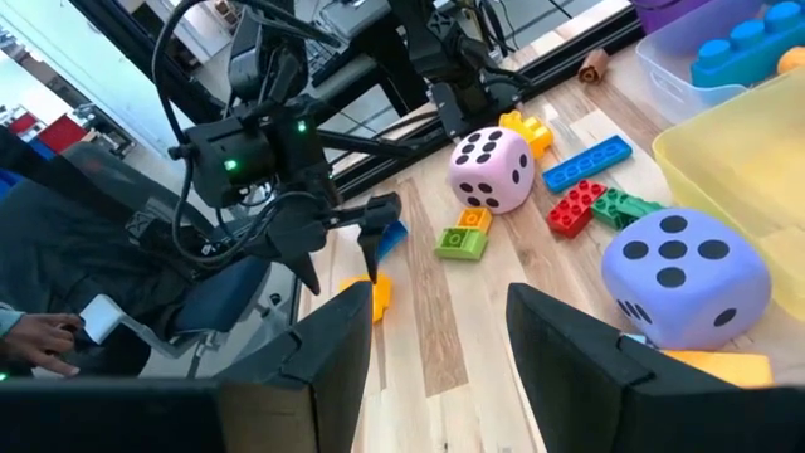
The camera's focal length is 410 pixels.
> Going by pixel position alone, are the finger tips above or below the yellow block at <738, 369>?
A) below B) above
B
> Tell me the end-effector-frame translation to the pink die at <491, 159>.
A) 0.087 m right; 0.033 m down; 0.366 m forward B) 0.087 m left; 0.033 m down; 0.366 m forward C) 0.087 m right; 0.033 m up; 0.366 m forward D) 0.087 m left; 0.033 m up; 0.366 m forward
A
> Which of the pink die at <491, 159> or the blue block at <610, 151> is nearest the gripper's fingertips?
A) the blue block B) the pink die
B
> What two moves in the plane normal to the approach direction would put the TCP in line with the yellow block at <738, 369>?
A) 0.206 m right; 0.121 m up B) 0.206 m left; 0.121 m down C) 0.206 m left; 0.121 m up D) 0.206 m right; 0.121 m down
D
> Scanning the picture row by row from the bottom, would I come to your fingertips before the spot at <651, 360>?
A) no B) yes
A
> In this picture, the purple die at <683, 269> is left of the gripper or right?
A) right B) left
A
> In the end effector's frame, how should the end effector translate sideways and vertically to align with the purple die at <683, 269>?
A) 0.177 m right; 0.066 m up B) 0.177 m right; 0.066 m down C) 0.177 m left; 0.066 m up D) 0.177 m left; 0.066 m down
B
